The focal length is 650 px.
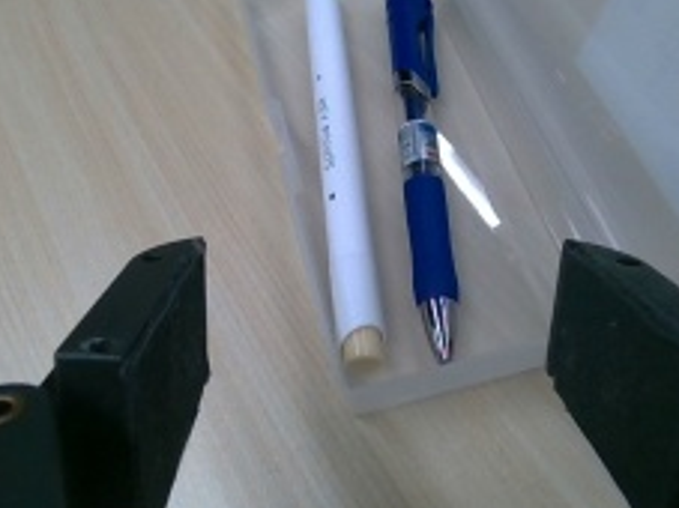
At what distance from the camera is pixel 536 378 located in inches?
6.61

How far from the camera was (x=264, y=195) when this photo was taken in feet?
0.67

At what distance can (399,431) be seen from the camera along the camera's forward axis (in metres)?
0.16

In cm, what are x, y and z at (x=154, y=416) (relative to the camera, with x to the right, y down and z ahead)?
(-2.2, 1.9, 7.5)

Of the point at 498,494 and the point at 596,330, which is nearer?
the point at 596,330

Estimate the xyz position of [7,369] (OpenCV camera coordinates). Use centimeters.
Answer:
(-9.4, 3.3, 18.2)

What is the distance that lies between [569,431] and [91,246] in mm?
146

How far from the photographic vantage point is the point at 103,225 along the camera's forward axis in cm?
20.3

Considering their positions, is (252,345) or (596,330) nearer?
(596,330)

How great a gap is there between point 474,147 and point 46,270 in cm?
13.8

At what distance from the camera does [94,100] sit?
23.1cm

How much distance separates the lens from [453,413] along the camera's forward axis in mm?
165

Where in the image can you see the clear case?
(563, 103)

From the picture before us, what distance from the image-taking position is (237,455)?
0.540 feet

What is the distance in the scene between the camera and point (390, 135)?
210mm

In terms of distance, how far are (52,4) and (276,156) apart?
13.3 centimetres

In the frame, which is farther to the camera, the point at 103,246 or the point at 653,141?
the point at 103,246

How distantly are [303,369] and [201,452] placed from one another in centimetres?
3.3
